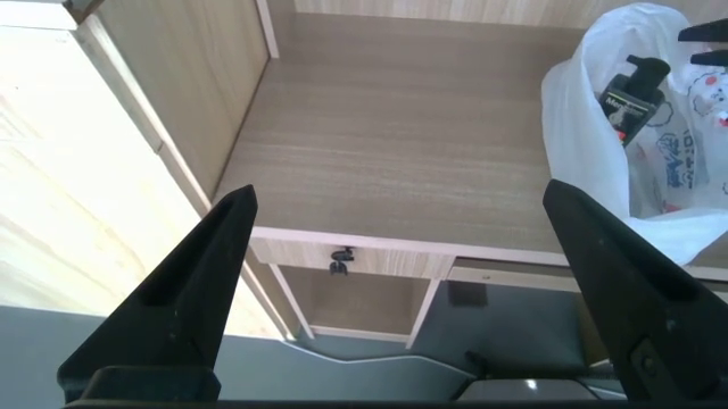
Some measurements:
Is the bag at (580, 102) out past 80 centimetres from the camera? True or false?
False
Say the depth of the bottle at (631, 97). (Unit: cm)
About 43.2 centimetres
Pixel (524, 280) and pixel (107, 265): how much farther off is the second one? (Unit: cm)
About 11.3 centimetres
